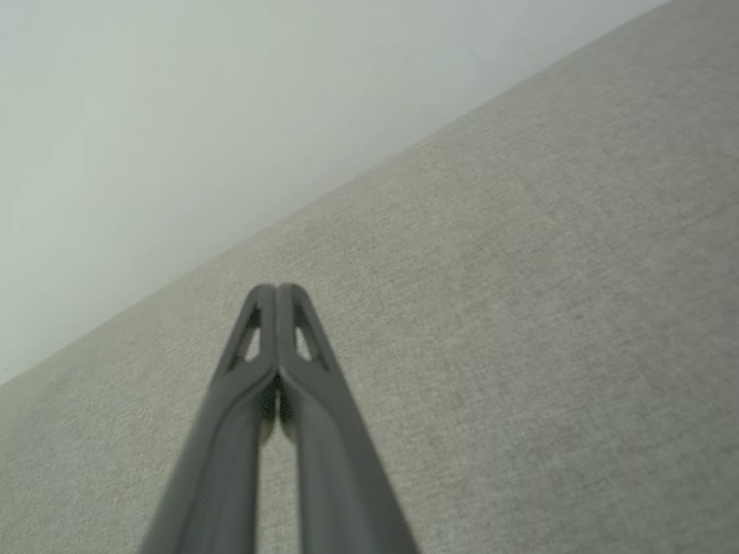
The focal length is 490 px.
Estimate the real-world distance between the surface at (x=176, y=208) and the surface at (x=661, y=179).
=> ~550 mm
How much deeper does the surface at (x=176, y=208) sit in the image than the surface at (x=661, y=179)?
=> ~370 mm
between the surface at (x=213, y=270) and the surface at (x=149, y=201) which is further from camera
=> the surface at (x=149, y=201)
